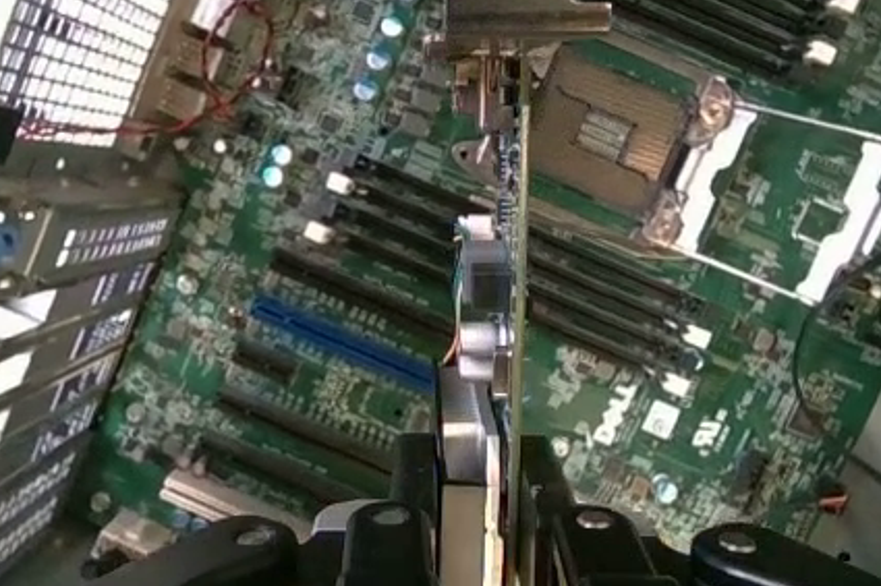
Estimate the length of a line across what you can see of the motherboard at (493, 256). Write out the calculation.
Real size ≈ 29.1 cm
Endpoints: (189, 132), (870, 411)
Size in the image = √((870 − 189)² + (411 − 132)²) = 736 px
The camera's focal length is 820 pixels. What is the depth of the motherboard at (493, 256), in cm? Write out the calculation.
Distance from the camera = focal length × real size / size in the image = 820 × 29.1 / 736 = 32.4 cm
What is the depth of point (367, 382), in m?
0.330
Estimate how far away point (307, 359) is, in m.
0.330
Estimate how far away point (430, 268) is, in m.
0.321
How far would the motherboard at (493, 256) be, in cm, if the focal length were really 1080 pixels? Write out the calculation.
Distance from the camera = focal length × real size / size in the image = 1080 × 29.1 / 736 = 42.7 cm
